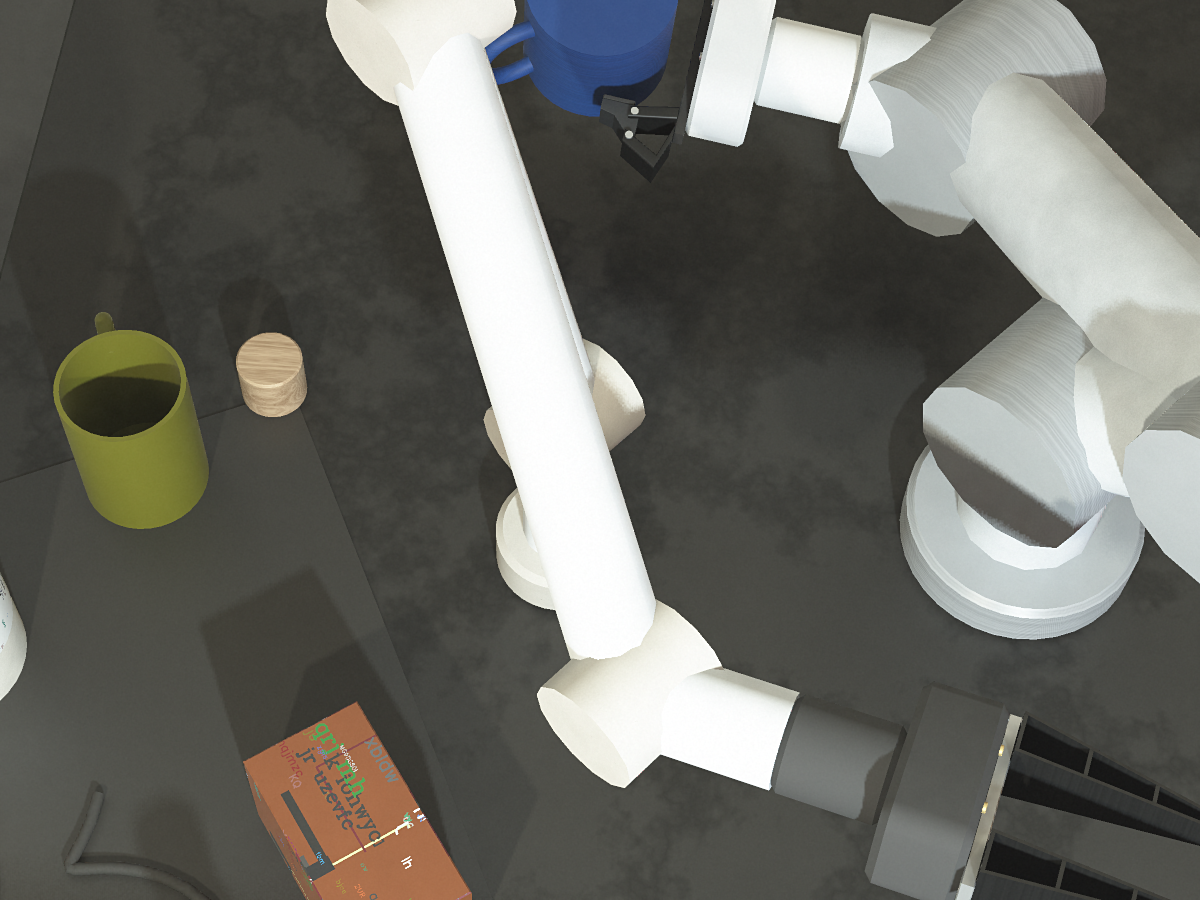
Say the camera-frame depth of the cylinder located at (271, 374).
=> Approx. 4.3 feet.
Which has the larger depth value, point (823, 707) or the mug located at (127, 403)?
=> The mug located at (127, 403).
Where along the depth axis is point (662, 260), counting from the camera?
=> Approx. 4.6 feet.
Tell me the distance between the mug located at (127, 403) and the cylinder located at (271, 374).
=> Approx. 0.3 feet.
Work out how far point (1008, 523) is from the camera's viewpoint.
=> Approx. 3.9 feet.
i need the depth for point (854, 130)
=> Approx. 4.2 feet.
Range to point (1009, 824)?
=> Approx. 4.0 feet.
